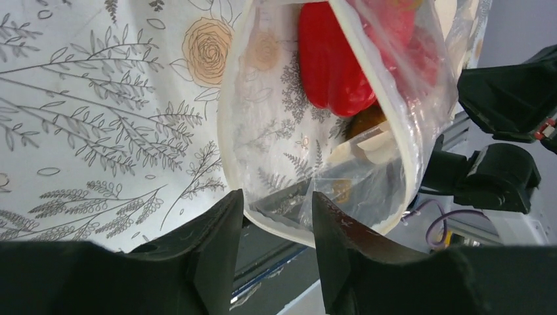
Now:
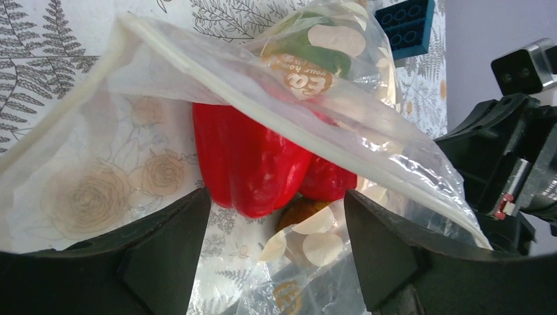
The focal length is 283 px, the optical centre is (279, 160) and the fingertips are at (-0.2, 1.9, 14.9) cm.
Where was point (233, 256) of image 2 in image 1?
[297, 144]
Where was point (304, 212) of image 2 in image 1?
[369, 123]
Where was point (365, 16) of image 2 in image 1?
out of view
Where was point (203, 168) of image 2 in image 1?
[303, 62]
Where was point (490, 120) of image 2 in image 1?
[555, 55]
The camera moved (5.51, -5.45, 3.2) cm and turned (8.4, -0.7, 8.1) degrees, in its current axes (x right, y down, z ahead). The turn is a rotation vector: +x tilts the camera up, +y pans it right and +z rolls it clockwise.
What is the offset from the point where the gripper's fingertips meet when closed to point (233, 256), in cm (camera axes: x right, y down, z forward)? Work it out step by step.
Same point in image 1: (297, 144)
Lens distortion: small
Corrected for the turn = (297, 144) rotated by (-8.4, 0.7, -8.1) degrees = (301, 183)
Disparity in y = 183 − 256 = -73 px
Pixels from centre = 183 − 160 = 23 px
Depth = (focal length × move down − pixels from centre × move ahead) ÷ disparity = (283 × (-5.45) − 23 × 3.2) ÷ (-73) = (-1542.35 − 73.6) ÷ (-73) = -1615.95 ÷ (-73) = 22.1 cm
Right of the camera = (x − centre x) × depth ÷ focal length = (233 − 279) × 22.1 ÷ 283 = -3.6 cm
Down from the camera = (y − centre y) × depth ÷ focal length = (256 − 160) × 22.1 ÷ 283 = 7.5 cm
From the fingertips = (right, down, depth) − fingertips = (-3.6, 7.5, 22.1) − (-0.2, 1.9, 14.9) = (-3.4, 5.6, 7.2) cm
Would closing now pinch that exact spot? no
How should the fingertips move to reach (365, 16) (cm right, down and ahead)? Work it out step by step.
Same point in image 1: out of view, so can't triangulate
Estimated depth ≈ 19.9 cm
Right of the camera = (x − centre x) × depth ÷ focal length = (365 − 279) × 19.9 ÷ 283 = 6.0 cm
Down from the camera = (y − centre y) × depth ÷ focal length = (16 − 160) × 19.9 ÷ 283 = -10.1 cm
From the fingertips = (right, down, depth) − fingertips = (6.0, -10.1, 19.9) − (-0.2, 1.9, 14.9) = (6.2, -12.0, 5.0) cm
Would closing now pinch that exact spot? no
